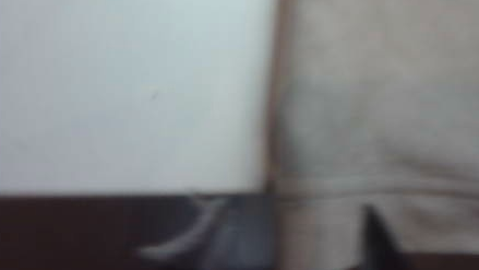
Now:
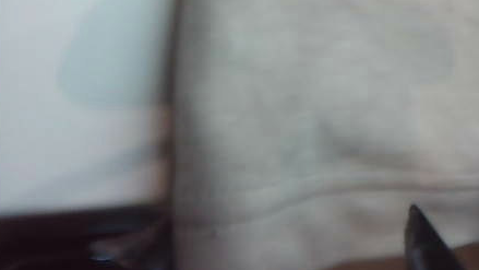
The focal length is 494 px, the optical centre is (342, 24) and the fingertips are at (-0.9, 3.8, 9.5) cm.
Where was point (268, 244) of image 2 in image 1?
[338, 218]
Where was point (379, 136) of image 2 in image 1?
[426, 151]
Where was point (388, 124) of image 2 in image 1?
[434, 142]
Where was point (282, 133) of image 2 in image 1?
[348, 142]
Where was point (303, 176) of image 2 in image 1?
[367, 175]
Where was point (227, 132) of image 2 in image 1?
[305, 139]
